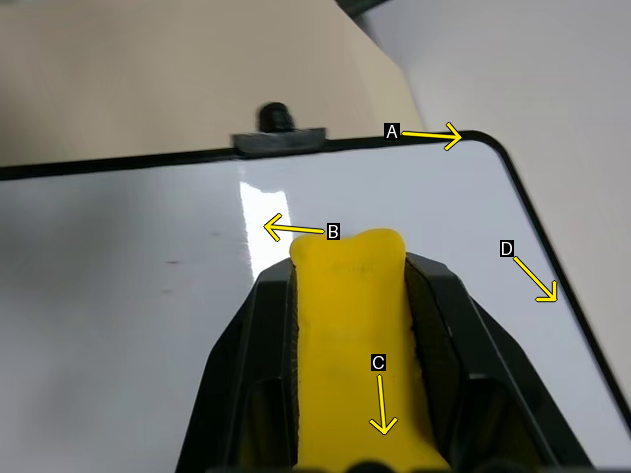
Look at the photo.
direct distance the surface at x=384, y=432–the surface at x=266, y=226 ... 63 mm
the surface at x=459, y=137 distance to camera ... 135 mm
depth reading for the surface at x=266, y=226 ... 114 mm
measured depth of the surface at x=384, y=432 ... 74 mm
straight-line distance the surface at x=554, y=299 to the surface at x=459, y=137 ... 61 mm
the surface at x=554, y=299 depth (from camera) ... 117 mm
